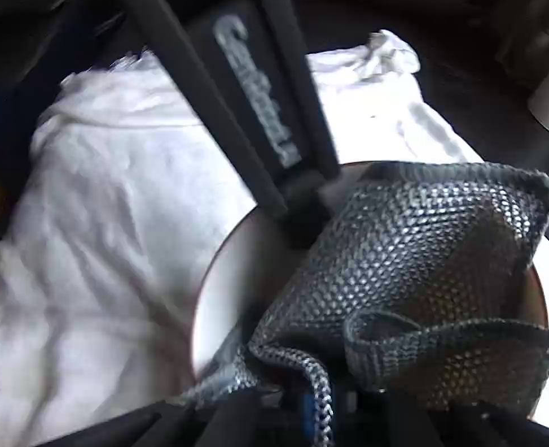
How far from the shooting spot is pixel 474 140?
0.342 metres

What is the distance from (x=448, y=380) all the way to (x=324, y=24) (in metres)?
0.396

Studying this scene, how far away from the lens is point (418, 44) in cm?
44.9

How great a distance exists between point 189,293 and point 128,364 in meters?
0.043

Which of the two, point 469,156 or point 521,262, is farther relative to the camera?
point 469,156

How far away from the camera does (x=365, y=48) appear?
37.5cm

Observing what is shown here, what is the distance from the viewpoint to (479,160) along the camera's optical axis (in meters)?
0.304

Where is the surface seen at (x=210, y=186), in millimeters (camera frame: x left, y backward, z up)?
(35, -229, 21)

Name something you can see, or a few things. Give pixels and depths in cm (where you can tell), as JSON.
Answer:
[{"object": "grey mesh cloth", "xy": [408, 255]}, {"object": "bowl", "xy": [228, 277], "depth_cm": 14.1}]

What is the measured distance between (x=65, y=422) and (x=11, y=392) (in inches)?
1.08

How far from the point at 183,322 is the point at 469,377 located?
0.120m

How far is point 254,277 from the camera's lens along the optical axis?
0.142 m

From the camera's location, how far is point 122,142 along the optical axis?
0.235 metres

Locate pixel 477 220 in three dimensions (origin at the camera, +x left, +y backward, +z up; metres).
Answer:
(-0.057, -0.110, 0.002)

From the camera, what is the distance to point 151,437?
2.68 inches

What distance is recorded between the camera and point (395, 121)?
31.7 centimetres

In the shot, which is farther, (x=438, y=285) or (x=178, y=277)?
(x=178, y=277)

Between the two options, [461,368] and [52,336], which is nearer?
[461,368]
